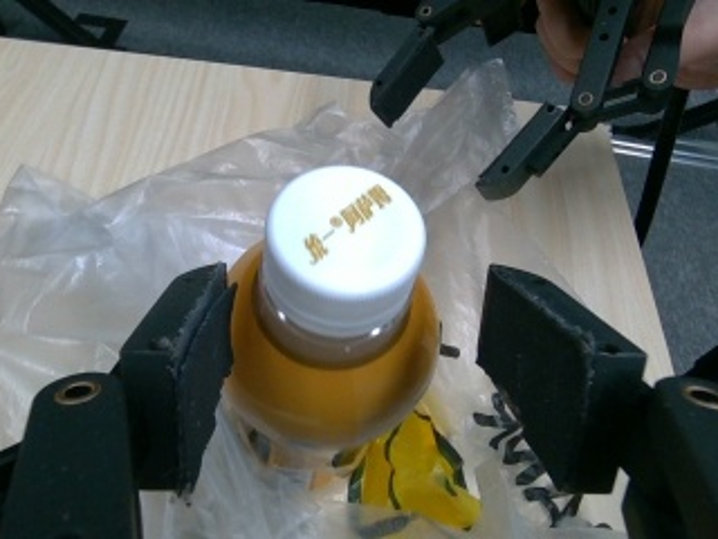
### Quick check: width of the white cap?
A grasp on the white cap requires a jaw opening of about 2.7 centimetres.

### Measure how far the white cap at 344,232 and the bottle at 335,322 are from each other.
Straight-line distance, the white cap at 344,232 to the bottle at 335,322: 1.7 centimetres.

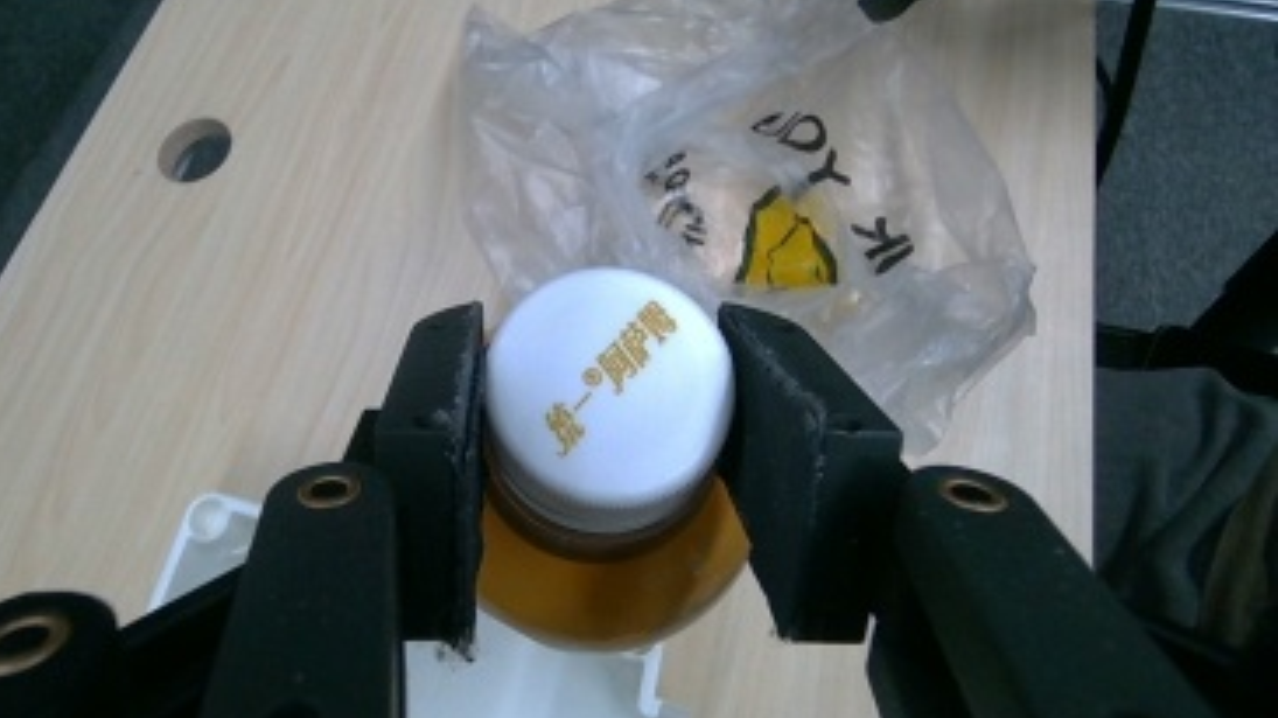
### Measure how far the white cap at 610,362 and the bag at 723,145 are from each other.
Straight-line distance, the white cap at 610,362 to the bag at 723,145: 35.1 centimetres.

